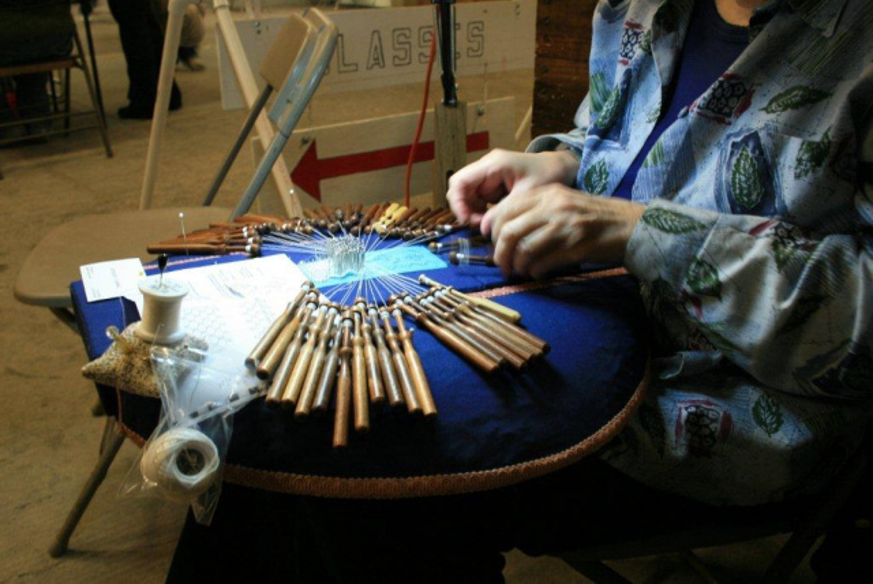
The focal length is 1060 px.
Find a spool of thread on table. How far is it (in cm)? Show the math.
Location: (180, 463)
Endpoints: (141, 470), (218, 457)
Apparent size = √((218 - 141)² + (470 - 457)²) = 78 px
Physical size ≈ 6.5 cm
Depth = focal length × physical size / apparent size = 1060 × 6.5 / 78 = 88.3 cm
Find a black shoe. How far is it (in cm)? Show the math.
Location: (146, 111)
Endpoints: (119, 116), (180, 103)
Apparent size = √((180 - 119)² + (116 - 103)²) = 62 px
Physical size ≈ 25.6 cm
Depth = focal length × physical size / apparent size = 1060 × 25.6 / 62 = 437.7 cm
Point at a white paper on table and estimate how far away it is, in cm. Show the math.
Location: (233, 303)
Endpoints: (139, 313), (302, 272)
Apparent size = √((302 - 139)² + (313 - 272)²) = 168 px
Physical size ≈ 17.5 cm
Depth = focal length × physical size / apparent size = 1060 × 17.5 / 168 = 110.4 cm
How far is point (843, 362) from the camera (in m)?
0.999
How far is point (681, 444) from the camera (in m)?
1.078
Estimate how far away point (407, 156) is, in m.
2.414
